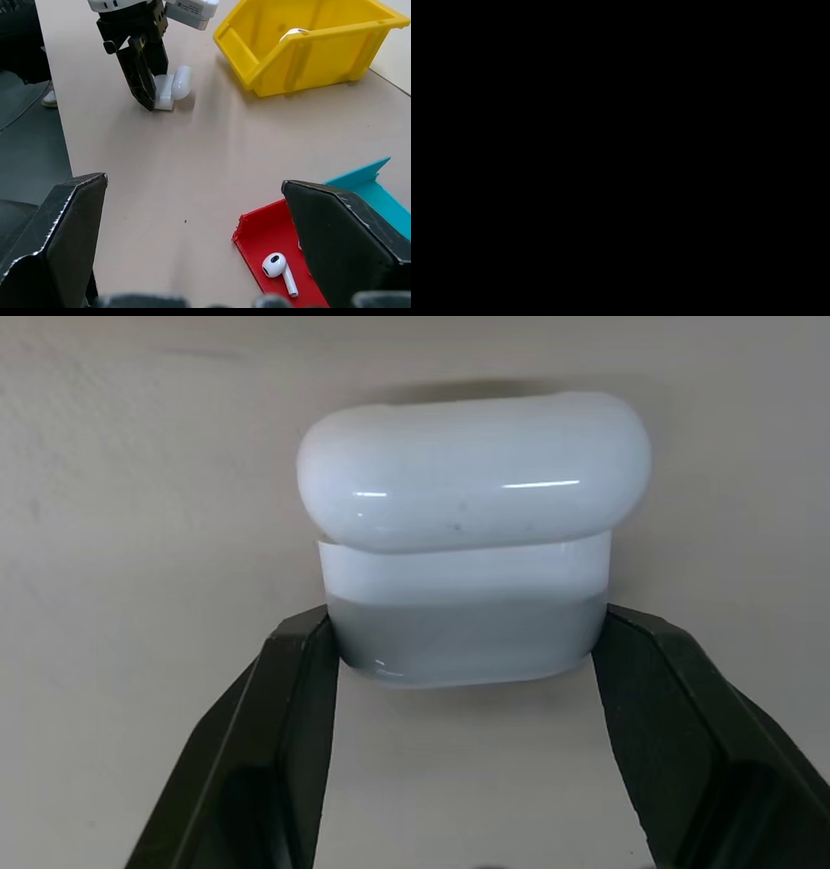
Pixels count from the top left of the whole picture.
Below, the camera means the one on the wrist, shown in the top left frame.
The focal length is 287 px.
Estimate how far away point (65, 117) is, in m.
0.318
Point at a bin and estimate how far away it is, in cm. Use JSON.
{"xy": [309, 53], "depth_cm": 28.6}
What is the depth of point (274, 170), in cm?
26.1
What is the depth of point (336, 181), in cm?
22.0
